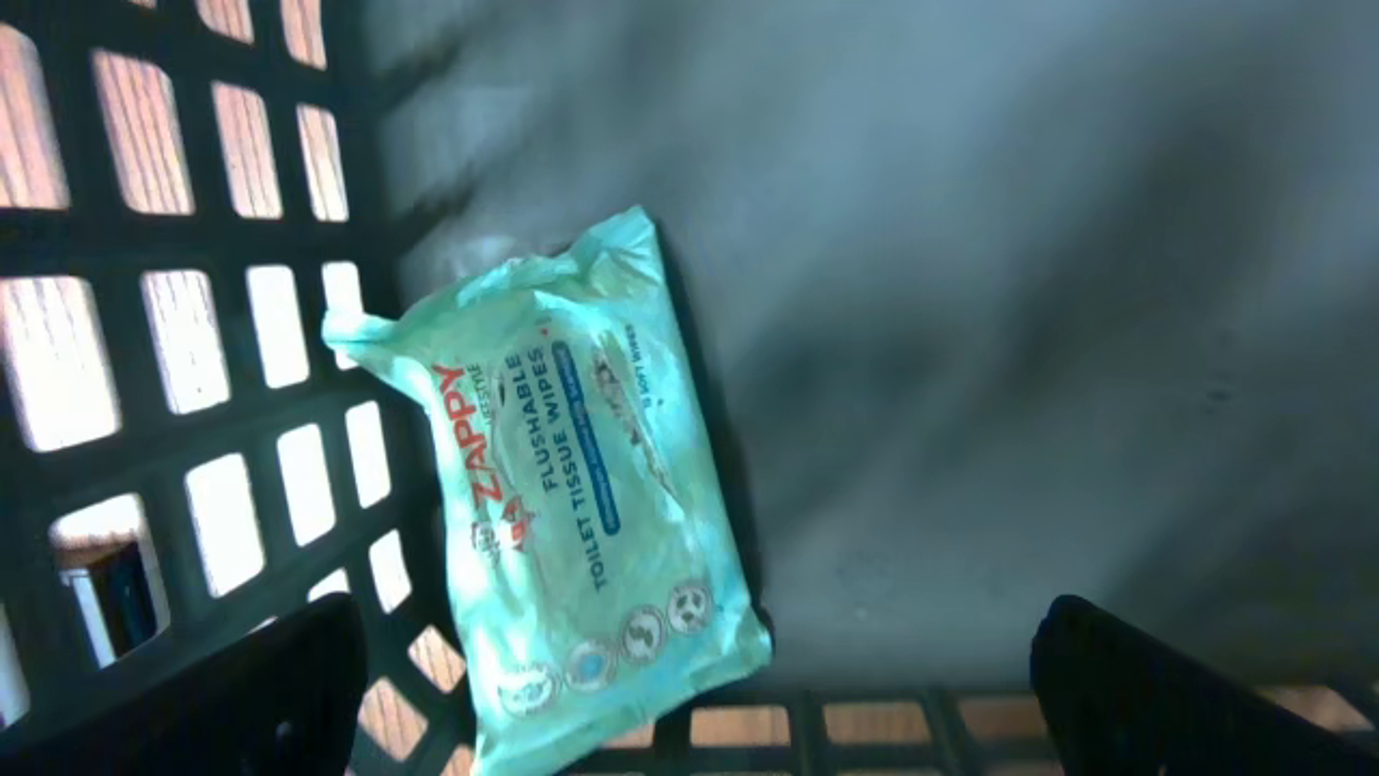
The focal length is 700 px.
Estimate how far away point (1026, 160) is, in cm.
17.9
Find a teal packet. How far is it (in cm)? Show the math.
Pixel: (600, 602)
Edge pixels: (485, 273), (640, 725)
Apparent span = √((640 − 485)² + (725 − 273)²) = 478 px
Actual span ≈ 11.9 cm
Distance from the camera = focal length × actual span / apparent span = 700 × 11.9 / 478 = 17.4 cm
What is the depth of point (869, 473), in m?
0.194
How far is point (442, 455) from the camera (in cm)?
15.4
